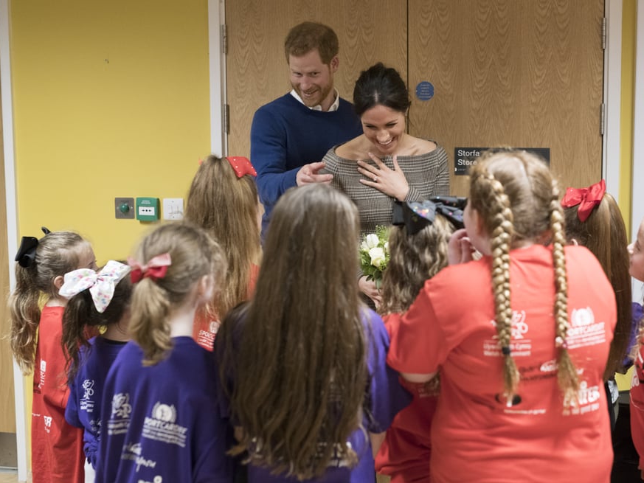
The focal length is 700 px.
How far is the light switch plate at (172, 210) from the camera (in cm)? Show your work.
Opposite edges: (172, 197), (172, 220)
Physical size ≈ 11.6 cm
Size in the image = 220 - 197 = 23 px
Distance = focal length · physical size / size in the image = 700 · 11.6 / 23 = 353.0 cm
